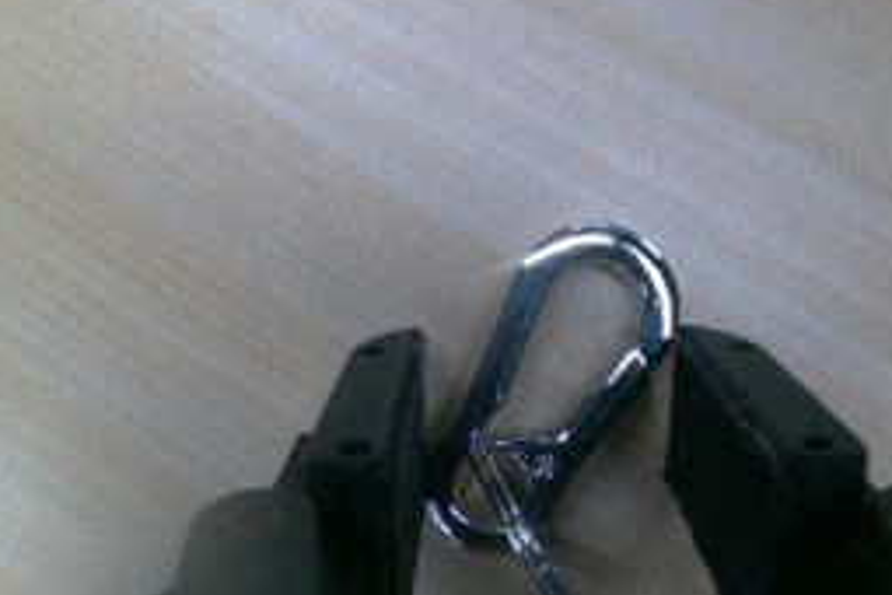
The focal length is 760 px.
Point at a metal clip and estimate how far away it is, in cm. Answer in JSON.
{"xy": [547, 456], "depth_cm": 11.1}
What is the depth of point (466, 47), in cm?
10.8
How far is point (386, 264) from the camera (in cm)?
11.1
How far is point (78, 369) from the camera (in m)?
0.112
